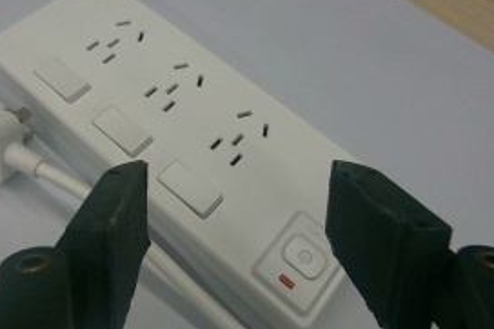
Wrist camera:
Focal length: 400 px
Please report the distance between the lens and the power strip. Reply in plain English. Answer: Depth: 20.4 centimetres.
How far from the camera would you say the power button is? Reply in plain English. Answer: Somewhere near 16.9 centimetres.
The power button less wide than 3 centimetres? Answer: yes
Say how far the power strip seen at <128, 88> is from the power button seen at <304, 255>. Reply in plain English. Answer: Estimated: 11.9 centimetres.
